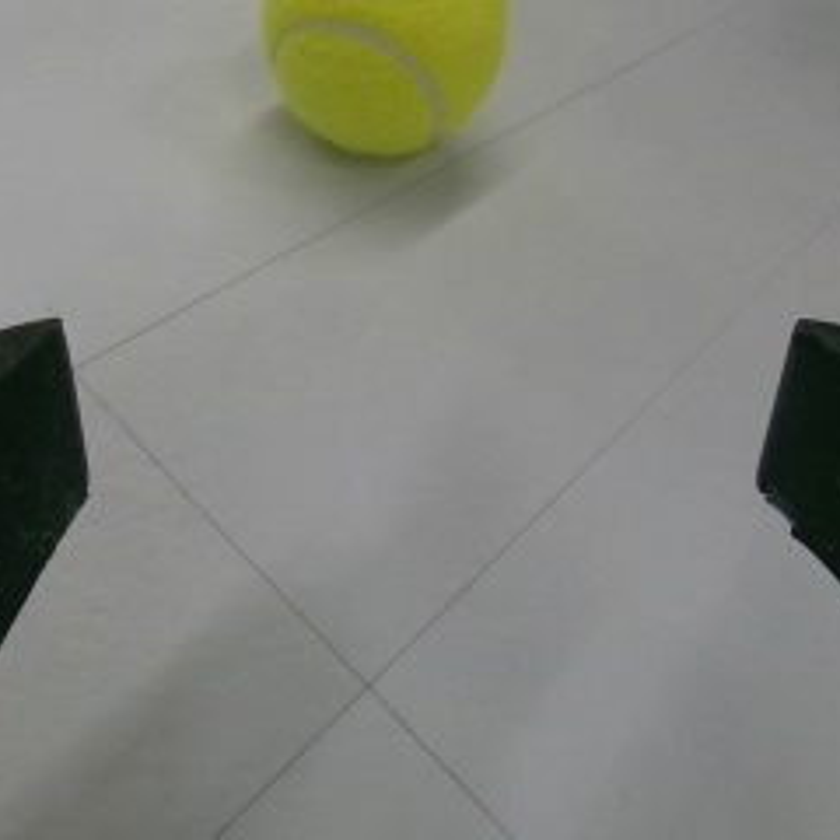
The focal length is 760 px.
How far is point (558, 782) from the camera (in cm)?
13.1
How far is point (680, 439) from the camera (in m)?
0.18
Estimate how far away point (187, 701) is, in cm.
12.8
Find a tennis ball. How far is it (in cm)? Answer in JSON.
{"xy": [383, 61], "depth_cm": 18.5}
